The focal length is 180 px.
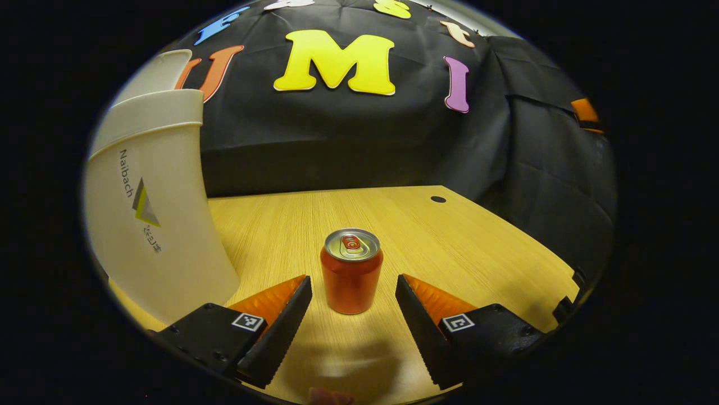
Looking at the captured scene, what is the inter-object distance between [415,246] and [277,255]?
247mm

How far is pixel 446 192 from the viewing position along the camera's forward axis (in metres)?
0.611

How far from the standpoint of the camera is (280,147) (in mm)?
434

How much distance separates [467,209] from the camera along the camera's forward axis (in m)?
0.485

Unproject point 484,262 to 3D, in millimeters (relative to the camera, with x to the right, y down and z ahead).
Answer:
(233, 116, 258)

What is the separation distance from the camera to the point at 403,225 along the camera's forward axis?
0.381 meters

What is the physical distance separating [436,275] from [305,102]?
532mm

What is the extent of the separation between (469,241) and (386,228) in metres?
0.186

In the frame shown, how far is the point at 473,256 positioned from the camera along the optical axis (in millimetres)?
276

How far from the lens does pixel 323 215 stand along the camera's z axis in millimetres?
424

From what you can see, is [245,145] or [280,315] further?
[245,145]

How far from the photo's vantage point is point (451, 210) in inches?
18.33

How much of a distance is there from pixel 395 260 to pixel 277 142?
17.06 inches

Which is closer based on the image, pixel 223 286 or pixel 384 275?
pixel 223 286

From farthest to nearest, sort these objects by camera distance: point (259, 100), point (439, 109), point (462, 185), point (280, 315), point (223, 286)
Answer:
point (462, 185) > point (439, 109) > point (259, 100) > point (223, 286) > point (280, 315)

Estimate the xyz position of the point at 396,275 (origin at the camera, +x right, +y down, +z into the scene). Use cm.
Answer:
(5.6, 11.3, 24.4)

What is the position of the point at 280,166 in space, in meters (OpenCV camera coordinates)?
(-0.224, -0.135, 0.472)

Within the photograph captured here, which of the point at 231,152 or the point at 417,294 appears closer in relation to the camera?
the point at 417,294

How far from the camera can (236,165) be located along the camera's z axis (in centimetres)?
41.9

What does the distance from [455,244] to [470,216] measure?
189 mm

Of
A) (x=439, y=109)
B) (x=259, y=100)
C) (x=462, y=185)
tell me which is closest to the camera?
(x=259, y=100)

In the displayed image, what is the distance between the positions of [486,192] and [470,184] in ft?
0.431

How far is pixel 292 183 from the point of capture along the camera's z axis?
0.523 m
